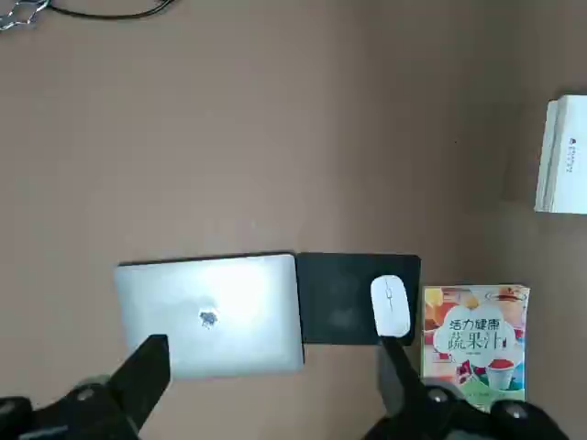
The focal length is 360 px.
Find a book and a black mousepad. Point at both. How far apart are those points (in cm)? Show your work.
Book: pixel (473, 335), depth ≈ 59.9 cm
Black mousepad: pixel (333, 280), depth ≈ 59.9 cm
Offset across the image ≈ 25.6 cm
Depth offset = 59.9 - 59.9 = 0.0 cm
Straight-line distance = √(offset across the image² + depth offset²) = √(25.6² + 0.0²) = 25.6 cm
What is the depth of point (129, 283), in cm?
59.6
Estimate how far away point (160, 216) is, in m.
0.587
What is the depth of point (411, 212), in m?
0.582
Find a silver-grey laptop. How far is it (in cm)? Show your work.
Pixel: (227, 312)
Edges: (124, 324), (298, 312)
Size in pixels = √((298 - 124)² + (324 - 312)²) = 174 px
True size ≈ 29.9 cm
Depth = focal length · true size / size in pixels = 360 · 29.9 / 174 = 61.9 cm
